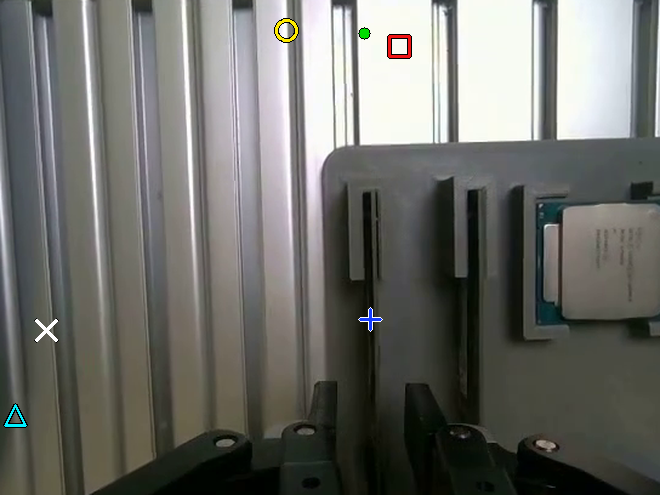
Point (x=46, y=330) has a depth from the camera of 20.0 centimeters.
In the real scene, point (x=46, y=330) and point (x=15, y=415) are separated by 4.0 centimeters, point to point.
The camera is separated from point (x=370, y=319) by 18.8 centimeters.
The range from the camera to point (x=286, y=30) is 19.5 centimeters.
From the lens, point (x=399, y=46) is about 19.4 centimeters away.
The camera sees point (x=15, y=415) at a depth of 20.1 centimeters.
